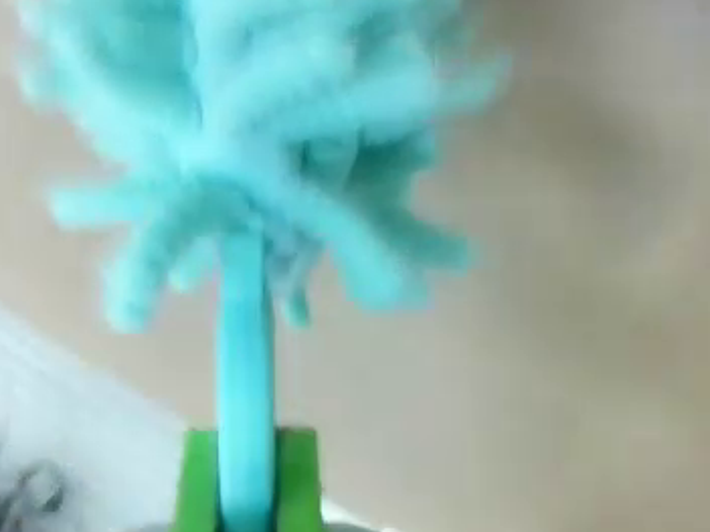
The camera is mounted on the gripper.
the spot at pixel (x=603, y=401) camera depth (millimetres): 259
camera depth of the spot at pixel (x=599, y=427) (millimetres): 264
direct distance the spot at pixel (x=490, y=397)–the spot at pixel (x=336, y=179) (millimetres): 192
